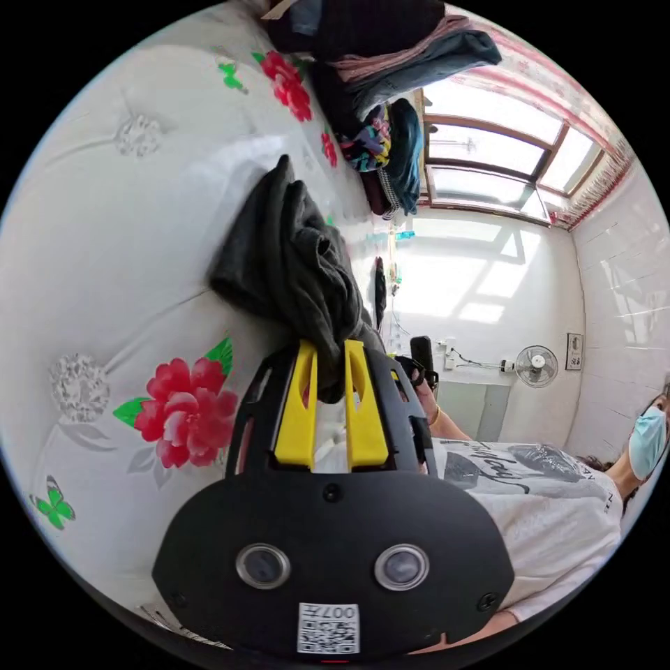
Checking pixel 432,271 against pixel 206,220, the farther from the camera turns out to be pixel 432,271.
In this image, the depth of pixel 248,346 is roughly 16.5 cm.
Pixel 197,459 has a depth from the camera of 10.5 cm.
From the viewpoint of this photo, pixel 178,312 is 10.0 cm away.
